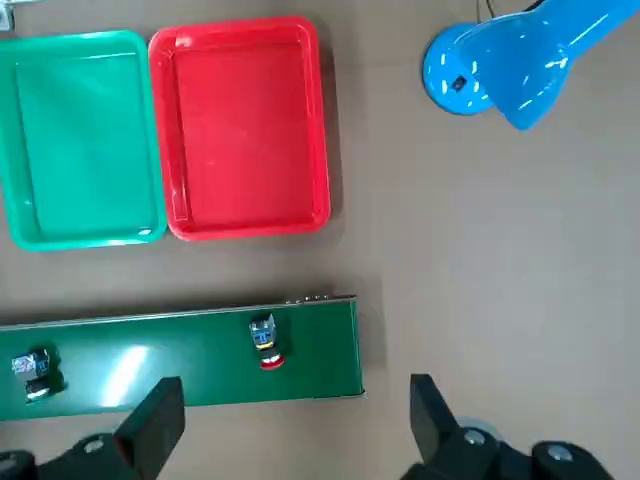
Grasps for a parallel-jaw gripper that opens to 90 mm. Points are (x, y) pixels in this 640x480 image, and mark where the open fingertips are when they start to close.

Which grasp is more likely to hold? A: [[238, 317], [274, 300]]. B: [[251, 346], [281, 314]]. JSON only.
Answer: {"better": "B", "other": "slips"}

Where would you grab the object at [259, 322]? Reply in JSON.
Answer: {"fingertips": [[252, 343], [284, 337]]}

